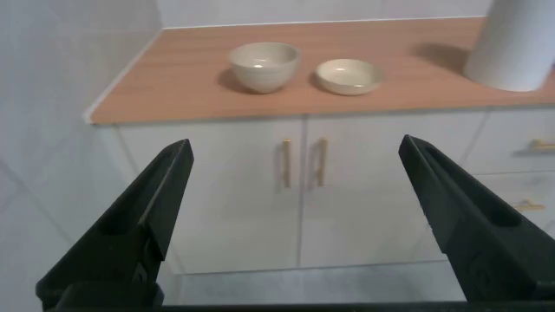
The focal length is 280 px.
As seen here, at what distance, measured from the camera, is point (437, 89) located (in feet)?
1.919

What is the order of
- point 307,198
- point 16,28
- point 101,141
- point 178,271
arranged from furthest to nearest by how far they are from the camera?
point 178,271
point 307,198
point 101,141
point 16,28

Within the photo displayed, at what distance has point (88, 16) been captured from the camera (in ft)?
1.783

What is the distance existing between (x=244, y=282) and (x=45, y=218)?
0.778 m

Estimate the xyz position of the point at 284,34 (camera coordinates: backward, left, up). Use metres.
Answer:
(-0.883, -0.026, 0.387)

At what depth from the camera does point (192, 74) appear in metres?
0.659

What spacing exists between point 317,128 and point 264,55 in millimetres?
199

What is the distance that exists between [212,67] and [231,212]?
0.380 m

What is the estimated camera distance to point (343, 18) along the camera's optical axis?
38.60 inches

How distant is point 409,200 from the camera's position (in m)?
0.754

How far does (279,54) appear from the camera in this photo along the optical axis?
0.614 meters

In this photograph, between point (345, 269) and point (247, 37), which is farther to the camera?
point (345, 269)

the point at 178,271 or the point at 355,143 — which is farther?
the point at 178,271

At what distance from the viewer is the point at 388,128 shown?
0.598m

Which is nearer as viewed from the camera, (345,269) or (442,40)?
(442,40)

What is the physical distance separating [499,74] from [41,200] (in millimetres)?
859

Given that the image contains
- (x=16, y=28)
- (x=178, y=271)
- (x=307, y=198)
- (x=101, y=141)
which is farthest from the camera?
(x=178, y=271)

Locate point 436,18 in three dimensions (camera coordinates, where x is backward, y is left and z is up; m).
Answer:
(-0.986, -0.562, 0.489)

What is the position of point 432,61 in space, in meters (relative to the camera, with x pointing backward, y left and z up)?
(-0.715, -0.396, 0.244)

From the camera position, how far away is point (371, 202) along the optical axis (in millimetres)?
753

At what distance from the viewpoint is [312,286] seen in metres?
1.048

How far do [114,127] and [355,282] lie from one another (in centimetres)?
94.5

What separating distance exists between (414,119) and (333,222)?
367mm
